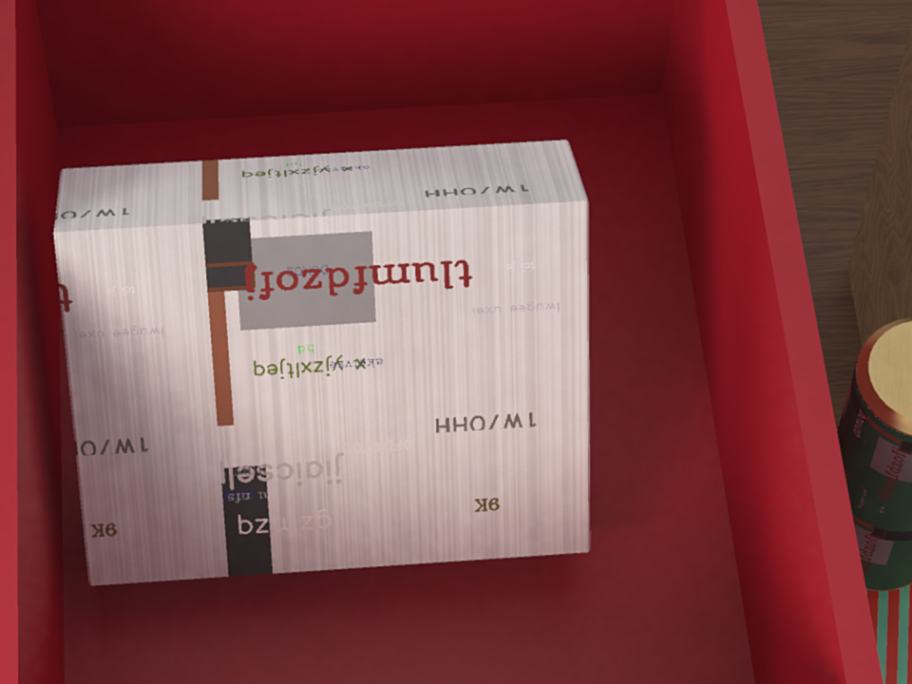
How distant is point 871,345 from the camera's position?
1031 mm

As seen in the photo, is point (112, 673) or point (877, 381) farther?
point (112, 673)

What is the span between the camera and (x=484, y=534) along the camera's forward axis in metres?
1.085

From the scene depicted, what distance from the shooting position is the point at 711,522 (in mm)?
1137

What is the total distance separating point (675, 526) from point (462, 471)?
0.113m

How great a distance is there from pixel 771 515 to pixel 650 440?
128 millimetres

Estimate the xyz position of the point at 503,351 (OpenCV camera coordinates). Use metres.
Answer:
(0.018, 0.004, 1.050)

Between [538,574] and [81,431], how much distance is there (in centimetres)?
20.1

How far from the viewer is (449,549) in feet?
3.564

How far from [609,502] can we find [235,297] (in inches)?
7.96

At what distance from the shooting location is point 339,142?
123.5 centimetres

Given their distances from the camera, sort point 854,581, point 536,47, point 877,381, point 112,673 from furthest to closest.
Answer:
1. point 536,47
2. point 112,673
3. point 877,381
4. point 854,581

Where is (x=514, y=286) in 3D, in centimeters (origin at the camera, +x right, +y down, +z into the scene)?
(2.2, -2.1, 103.8)

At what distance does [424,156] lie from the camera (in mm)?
1068

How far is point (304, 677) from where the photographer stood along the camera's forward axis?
3.596 ft

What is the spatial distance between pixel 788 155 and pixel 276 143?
116.7 centimetres

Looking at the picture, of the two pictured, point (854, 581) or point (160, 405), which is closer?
point (854, 581)

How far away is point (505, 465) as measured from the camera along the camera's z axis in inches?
42.19

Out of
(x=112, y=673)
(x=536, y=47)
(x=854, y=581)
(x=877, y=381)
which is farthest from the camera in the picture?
(x=536, y=47)

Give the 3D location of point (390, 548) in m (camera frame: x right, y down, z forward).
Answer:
(-0.026, 0.082, 1.084)

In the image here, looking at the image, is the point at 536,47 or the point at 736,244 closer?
the point at 736,244

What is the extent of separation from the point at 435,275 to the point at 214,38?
0.702 ft

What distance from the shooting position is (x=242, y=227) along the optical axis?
101.8 cm
